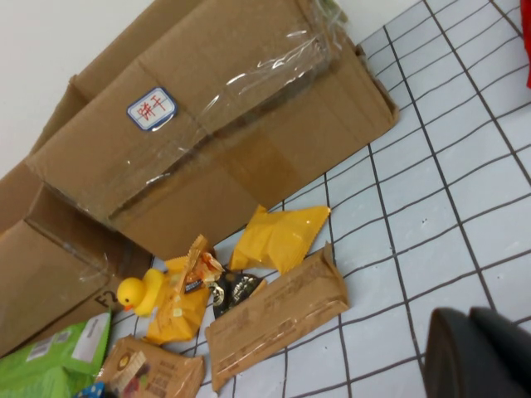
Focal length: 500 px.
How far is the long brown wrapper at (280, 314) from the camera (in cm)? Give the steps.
Real size ≈ 12.1 cm
Edges: (212, 362), (340, 274)
Size in pixels = √((340 - 212)² + (362 - 274)²) = 155 px
Depth = focal length · real size / size in pixels = 500 · 12.1 / 155 = 39.0 cm
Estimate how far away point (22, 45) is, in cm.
60.5
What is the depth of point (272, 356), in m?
0.377
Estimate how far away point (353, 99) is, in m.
0.436
